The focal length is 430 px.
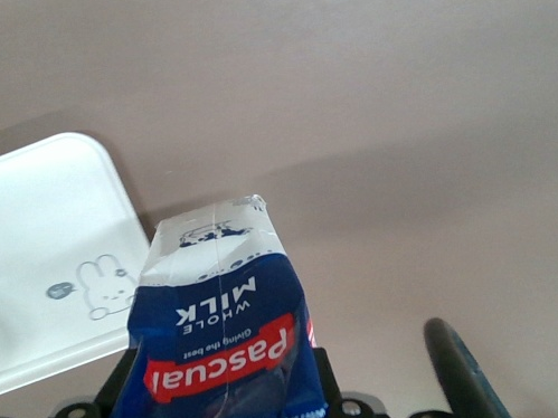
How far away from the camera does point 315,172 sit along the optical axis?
0.423 meters

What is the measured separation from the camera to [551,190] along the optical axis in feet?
1.540

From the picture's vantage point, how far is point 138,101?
1.239ft

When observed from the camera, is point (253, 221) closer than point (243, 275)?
No

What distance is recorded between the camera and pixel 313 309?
468 mm

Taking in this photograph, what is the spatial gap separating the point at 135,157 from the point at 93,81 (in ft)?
0.245

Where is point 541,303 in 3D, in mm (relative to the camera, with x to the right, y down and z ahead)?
(302, 109, 513)

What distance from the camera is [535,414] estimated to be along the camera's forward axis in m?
0.565

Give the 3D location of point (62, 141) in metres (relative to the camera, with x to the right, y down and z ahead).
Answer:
(-0.193, -0.060, 0.373)

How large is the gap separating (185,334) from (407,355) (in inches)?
16.54

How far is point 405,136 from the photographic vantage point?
1.399 ft

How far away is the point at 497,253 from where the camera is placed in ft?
1.583

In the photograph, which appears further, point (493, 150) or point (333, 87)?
point (493, 150)

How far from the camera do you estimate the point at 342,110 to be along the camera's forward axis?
409mm

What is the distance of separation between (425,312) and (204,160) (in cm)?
29.7

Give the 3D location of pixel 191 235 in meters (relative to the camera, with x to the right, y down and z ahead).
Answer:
(-0.047, 0.014, 0.231)

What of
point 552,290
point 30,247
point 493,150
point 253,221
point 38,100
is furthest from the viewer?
point 552,290

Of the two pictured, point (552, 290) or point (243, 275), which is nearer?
point (243, 275)

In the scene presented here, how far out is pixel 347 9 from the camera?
383 mm

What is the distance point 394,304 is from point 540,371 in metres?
0.224

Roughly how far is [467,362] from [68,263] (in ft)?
1.276

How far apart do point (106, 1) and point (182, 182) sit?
0.167m

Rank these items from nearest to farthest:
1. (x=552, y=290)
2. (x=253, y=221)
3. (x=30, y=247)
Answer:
1. (x=253, y=221)
2. (x=30, y=247)
3. (x=552, y=290)
